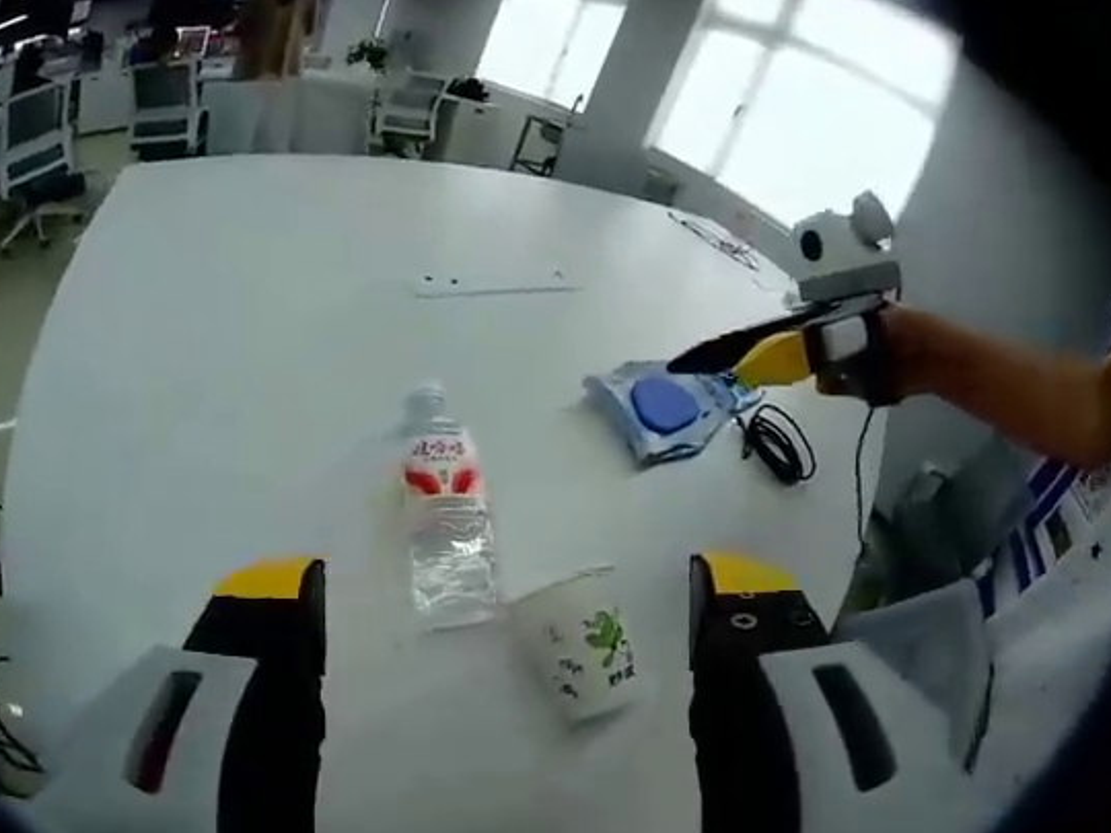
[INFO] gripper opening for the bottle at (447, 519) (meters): 0.05
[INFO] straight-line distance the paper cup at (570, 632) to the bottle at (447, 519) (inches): 4
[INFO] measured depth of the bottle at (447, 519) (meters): 0.23
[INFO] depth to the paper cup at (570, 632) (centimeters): 20
